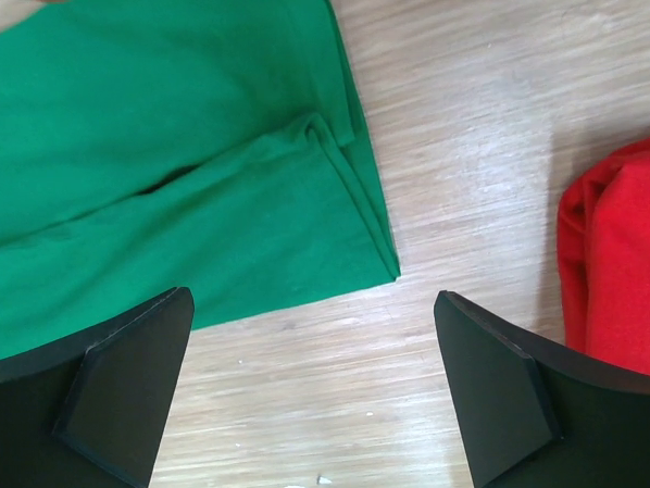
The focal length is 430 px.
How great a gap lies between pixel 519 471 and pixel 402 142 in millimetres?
187

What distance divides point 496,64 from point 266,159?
0.428 feet

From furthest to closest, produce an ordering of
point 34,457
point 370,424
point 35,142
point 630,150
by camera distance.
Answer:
point 370,424, point 35,142, point 630,150, point 34,457

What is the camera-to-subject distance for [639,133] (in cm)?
22.7

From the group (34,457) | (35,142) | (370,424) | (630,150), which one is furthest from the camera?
(370,424)

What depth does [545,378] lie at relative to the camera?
0.079 meters

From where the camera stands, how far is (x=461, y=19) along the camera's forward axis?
0.713ft

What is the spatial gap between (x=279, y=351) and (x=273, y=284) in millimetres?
57

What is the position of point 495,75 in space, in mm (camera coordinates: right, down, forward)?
(90, -89, 225)

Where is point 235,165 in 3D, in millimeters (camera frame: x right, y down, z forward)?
(-50, -44, 238)

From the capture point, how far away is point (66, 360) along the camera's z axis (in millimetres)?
79

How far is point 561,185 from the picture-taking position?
24.1cm

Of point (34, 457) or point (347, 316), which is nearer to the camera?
point (34, 457)

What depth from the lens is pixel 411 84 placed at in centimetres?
23.1

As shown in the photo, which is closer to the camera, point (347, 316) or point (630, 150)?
point (630, 150)

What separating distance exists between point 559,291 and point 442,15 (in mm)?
175

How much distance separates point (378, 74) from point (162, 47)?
0.397 ft

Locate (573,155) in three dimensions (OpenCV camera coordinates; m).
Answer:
(0.136, -0.048, 0.234)

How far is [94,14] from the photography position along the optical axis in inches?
9.11

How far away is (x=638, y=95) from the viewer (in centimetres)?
22.0

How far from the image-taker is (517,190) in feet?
0.802

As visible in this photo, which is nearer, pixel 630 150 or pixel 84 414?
pixel 84 414

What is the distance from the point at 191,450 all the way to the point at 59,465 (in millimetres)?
309
